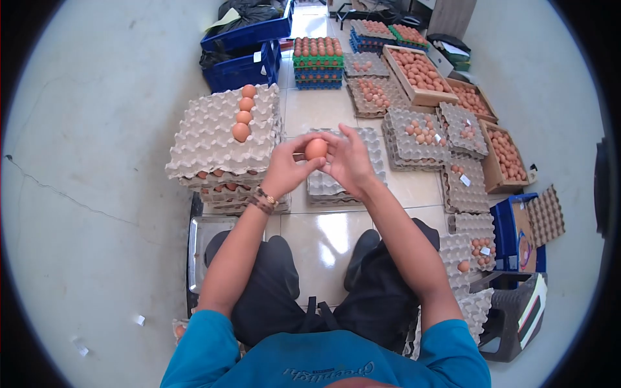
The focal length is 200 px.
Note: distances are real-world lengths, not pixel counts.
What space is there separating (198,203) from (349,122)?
0.887 meters

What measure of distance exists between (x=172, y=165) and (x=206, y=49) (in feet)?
2.219

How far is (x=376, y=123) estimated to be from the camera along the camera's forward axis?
101.6 centimetres

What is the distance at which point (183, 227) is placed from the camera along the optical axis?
71.1cm

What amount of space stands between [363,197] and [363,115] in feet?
2.709

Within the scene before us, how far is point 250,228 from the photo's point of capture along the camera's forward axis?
320 millimetres

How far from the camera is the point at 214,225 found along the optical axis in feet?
2.438

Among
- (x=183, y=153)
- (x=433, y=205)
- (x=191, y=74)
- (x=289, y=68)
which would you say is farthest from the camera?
(x=289, y=68)

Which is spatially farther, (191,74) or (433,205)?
(433,205)

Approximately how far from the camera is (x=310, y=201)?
83.3cm

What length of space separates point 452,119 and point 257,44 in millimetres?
1087

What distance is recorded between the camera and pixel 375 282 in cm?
36.9

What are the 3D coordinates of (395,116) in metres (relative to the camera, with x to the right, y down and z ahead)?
(0.437, -0.349, 0.861)

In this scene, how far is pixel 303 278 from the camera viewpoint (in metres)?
0.744

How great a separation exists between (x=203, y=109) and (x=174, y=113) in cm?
24.9

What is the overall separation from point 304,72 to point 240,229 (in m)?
1.034

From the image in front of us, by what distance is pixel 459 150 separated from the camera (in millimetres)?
851

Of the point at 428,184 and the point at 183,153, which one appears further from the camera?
the point at 428,184

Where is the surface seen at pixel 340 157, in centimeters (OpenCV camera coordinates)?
(6.4, -5.8, 36.8)

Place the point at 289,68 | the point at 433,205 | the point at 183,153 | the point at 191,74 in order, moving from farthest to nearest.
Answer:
1. the point at 289,68
2. the point at 433,205
3. the point at 191,74
4. the point at 183,153

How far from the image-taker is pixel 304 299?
2.303ft

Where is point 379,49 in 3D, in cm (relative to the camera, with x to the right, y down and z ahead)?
(56.2, -106.7, 118.5)
